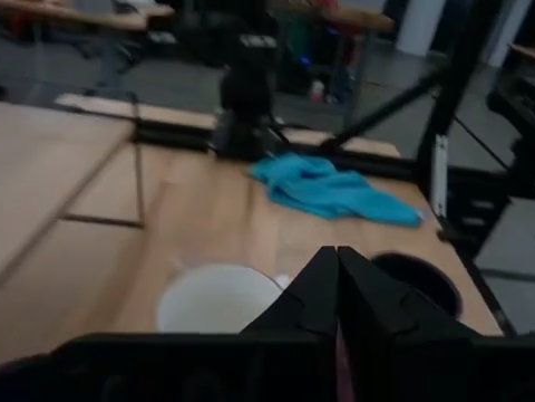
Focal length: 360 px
I want to know the distance between the gripper fingertips and the white mug at (219,300). (Unit: centimetres)
Answer:
19.1
